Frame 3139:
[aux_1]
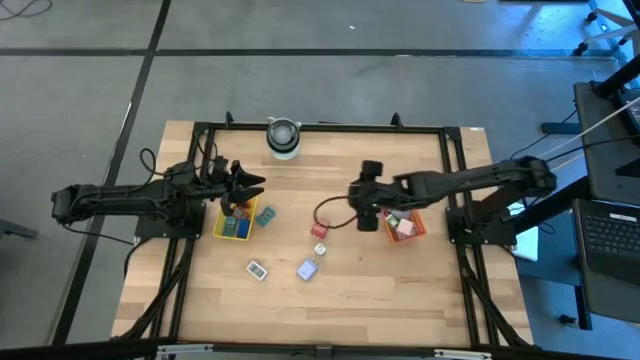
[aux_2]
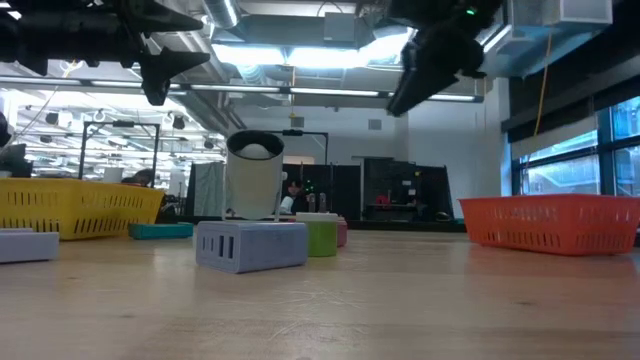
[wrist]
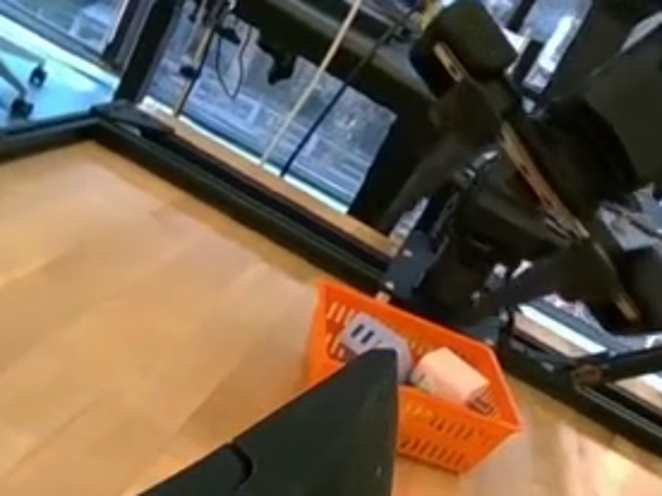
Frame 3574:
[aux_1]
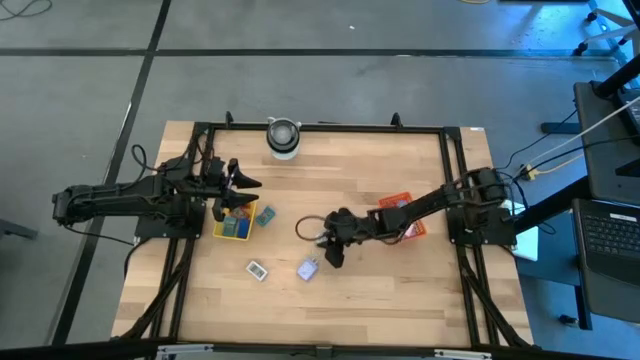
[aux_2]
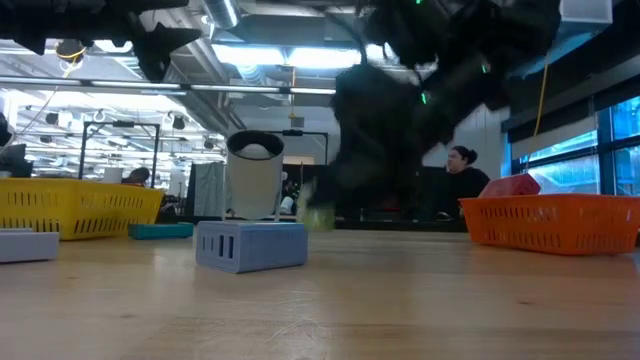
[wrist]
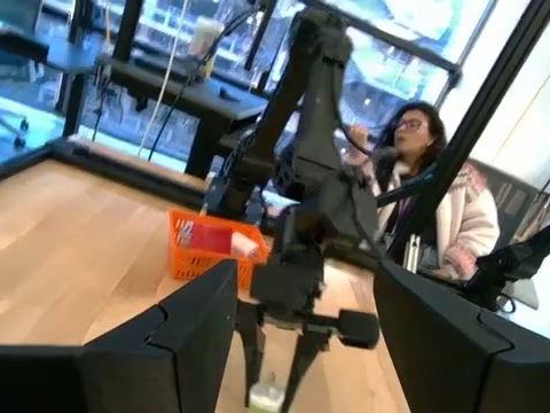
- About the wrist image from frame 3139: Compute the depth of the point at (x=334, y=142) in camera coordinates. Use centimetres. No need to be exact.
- Roughly 126 centimetres.
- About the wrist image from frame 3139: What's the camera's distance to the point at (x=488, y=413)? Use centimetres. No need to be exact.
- That's 56 centimetres.
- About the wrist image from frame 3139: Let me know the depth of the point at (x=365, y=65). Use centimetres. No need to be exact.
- 114 centimetres or so.
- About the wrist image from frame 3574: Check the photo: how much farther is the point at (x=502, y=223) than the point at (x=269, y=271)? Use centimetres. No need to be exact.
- Looks like 125 centimetres.
